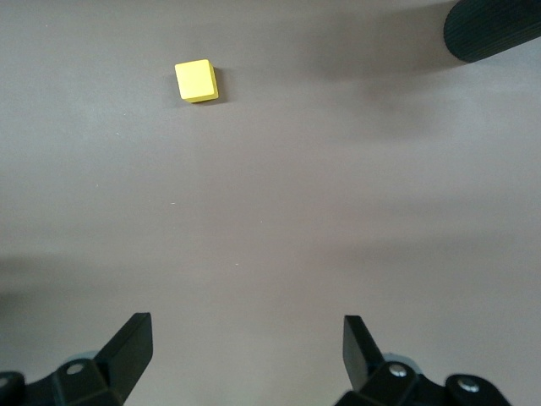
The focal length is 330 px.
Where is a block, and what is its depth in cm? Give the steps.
Position in the image: (196, 82)
Opposite edges: (193, 61), (200, 101)
Size in pixels = sqrt((200 - 193)^2 + (101 - 61)^2) = 41 px
True size: about 5.7 cm
Depth = focal length * true size / size in pixels = 330 * 5.7 / 41 = 45.9 cm
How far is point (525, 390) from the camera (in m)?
0.624
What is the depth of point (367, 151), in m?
0.539
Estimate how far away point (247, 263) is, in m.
0.579
